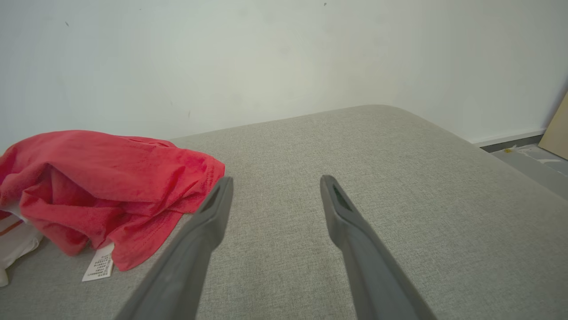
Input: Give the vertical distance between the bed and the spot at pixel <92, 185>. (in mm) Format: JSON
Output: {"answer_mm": 69}
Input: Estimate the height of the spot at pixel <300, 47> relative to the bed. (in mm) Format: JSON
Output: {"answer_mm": 86}
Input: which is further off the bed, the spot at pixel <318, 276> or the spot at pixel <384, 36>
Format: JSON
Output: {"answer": "spot at pixel <384, 36>"}
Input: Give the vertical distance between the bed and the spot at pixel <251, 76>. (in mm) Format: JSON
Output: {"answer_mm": 38}
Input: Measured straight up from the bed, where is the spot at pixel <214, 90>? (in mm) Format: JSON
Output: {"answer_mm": 21}
